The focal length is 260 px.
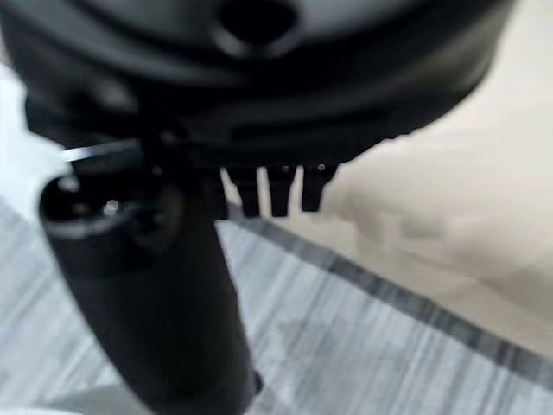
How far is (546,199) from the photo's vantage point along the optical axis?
0.160 metres

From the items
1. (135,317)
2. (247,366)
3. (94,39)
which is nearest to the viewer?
(94,39)

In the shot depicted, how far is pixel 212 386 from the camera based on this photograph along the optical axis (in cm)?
7.7

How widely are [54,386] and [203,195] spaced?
87.0 cm

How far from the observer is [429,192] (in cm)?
18.9

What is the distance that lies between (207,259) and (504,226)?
206 millimetres

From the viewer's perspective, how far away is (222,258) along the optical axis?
0.072 metres

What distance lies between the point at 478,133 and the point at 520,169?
3.3 cm

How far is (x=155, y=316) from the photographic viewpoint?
0.199 ft

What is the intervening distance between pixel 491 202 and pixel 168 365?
0.209 m

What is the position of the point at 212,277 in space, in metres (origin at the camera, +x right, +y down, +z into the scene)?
(-0.017, 0.016, 0.067)

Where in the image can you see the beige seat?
[449,199]

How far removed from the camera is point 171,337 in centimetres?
6.5

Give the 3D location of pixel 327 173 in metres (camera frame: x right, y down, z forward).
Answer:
(0.024, -0.020, 0.121)

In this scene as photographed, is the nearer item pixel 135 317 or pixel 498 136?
pixel 135 317

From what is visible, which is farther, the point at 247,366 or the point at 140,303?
the point at 247,366

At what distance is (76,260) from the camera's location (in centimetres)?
5.1

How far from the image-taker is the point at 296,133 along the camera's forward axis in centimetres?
5.8
